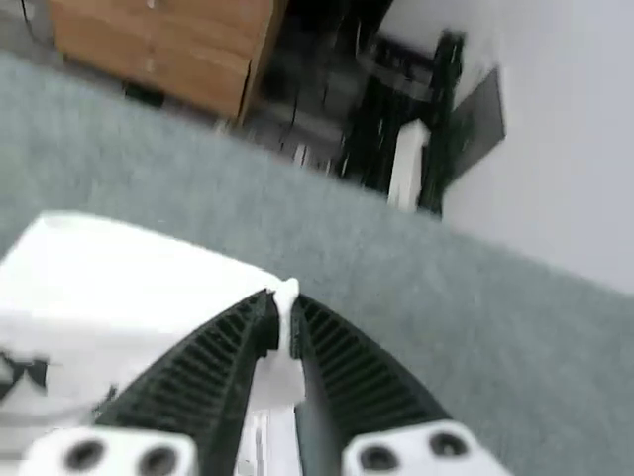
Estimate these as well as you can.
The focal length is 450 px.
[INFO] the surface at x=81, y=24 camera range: 1047 millimeters
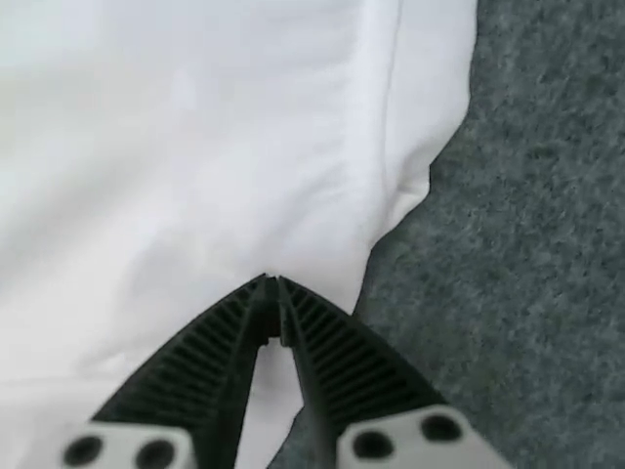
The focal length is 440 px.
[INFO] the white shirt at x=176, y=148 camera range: 121 millimeters
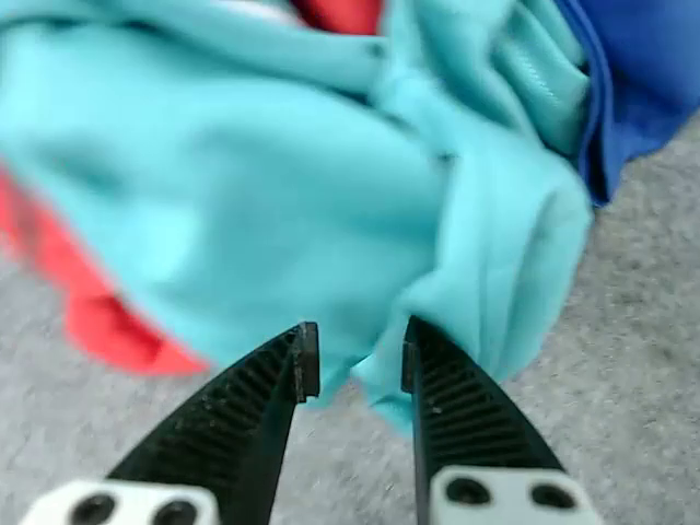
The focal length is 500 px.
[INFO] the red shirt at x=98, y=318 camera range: 169 millimeters
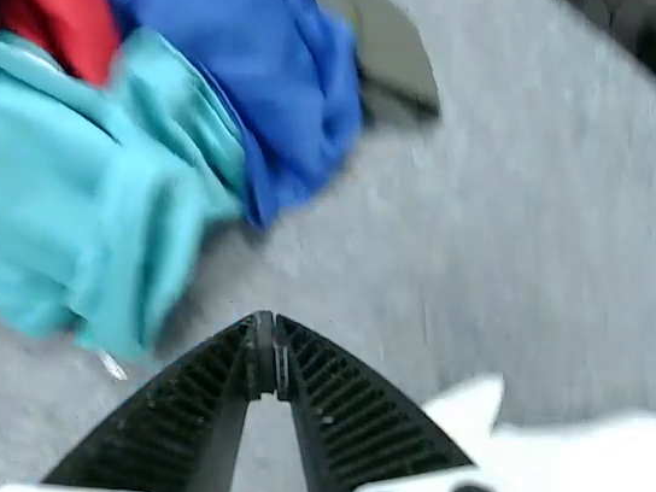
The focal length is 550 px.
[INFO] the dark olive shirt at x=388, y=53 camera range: 345 millimeters
